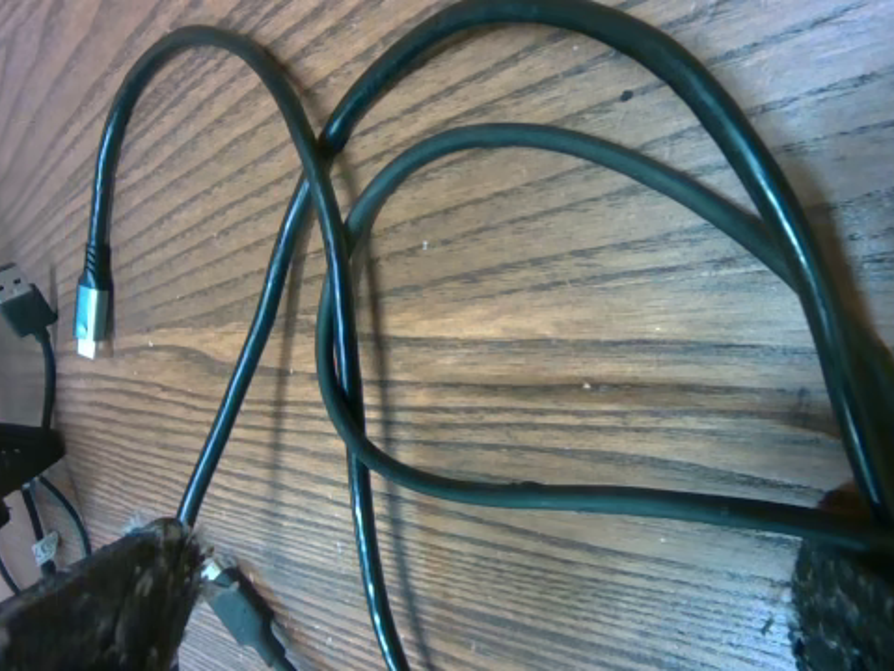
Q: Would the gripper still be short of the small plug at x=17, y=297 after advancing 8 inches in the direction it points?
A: no
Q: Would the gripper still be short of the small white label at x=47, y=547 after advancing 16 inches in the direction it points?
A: no
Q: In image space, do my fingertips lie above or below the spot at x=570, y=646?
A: above
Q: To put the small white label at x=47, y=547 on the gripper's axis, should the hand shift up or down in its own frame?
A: down
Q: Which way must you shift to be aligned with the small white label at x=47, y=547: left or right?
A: left
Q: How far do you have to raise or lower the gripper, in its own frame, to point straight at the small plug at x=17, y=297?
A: down by 0.8 inches
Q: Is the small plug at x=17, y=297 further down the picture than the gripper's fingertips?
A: no
